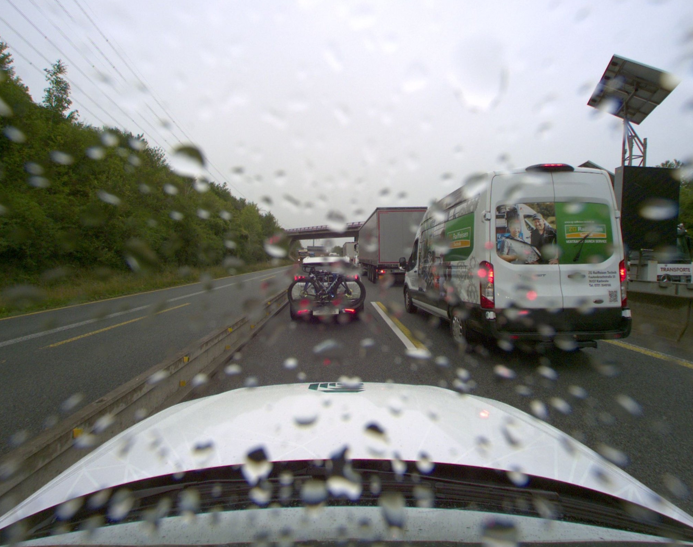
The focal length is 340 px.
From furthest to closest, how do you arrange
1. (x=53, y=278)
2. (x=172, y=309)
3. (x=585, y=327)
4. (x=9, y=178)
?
(x=9, y=178) > (x=53, y=278) > (x=172, y=309) > (x=585, y=327)

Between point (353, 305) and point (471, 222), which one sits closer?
point (471, 222)

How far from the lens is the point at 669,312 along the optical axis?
21.3 ft

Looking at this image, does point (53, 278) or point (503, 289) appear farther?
point (53, 278)

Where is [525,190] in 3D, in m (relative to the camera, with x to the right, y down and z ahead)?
(2.39, -1.11, 4.55)

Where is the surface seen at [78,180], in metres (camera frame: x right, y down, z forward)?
(-18.71, -6.41, 22.31)

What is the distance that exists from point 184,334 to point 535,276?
6261mm

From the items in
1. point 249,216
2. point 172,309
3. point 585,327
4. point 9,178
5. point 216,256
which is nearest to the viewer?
point 585,327

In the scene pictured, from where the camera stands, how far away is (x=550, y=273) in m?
4.53

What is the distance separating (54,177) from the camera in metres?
17.9

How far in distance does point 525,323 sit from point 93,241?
2052cm

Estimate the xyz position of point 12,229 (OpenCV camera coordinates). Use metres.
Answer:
(-12.85, -1.66, 12.27)

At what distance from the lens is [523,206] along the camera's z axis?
15.0 feet

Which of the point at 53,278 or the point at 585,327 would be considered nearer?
the point at 585,327

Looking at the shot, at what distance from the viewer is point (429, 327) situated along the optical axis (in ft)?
23.8

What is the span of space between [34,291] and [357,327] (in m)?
11.7

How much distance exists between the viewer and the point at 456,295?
5.52 meters

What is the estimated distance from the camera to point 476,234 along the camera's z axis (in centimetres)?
479

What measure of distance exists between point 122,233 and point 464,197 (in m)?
21.7

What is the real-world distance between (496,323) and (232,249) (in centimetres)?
3859

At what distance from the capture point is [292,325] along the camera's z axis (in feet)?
23.1

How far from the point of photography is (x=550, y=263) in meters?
4.52

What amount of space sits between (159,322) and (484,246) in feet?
24.1
